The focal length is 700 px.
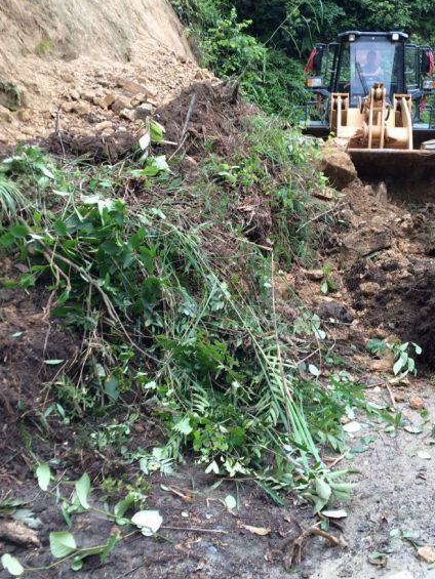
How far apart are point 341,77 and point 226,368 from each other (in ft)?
25.9

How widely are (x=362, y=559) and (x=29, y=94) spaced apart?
385 centimetres

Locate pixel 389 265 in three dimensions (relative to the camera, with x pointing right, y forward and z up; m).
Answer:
(1.39, 5.61, 0.19)

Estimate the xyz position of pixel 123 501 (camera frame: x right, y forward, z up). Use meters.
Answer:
(-0.40, 2.99, -0.90)

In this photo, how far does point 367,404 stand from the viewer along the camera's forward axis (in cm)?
424

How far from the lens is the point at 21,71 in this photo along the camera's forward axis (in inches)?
204

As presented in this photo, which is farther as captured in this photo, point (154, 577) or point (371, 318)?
point (371, 318)

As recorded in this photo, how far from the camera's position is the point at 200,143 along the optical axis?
5293 millimetres

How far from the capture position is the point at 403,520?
10.5 ft

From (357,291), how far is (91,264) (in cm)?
260

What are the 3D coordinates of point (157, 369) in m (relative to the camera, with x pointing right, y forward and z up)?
(-0.31, 3.69, -0.42)

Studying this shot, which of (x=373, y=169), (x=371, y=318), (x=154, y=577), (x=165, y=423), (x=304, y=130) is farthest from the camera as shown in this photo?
(x=304, y=130)

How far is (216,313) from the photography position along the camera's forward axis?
4037 millimetres

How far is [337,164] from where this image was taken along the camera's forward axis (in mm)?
6723

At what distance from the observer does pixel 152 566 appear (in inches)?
108

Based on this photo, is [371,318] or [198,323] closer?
[198,323]

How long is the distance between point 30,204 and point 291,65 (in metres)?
13.5

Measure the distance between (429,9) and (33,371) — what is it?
796 inches

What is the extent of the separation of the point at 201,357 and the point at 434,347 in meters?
2.01

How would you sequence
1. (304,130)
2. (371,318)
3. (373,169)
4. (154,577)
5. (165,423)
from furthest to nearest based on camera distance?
(304,130) → (373,169) → (371,318) → (165,423) → (154,577)

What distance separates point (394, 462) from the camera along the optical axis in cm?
368

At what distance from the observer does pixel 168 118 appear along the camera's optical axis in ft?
17.3

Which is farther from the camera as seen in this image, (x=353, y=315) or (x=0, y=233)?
(x=353, y=315)
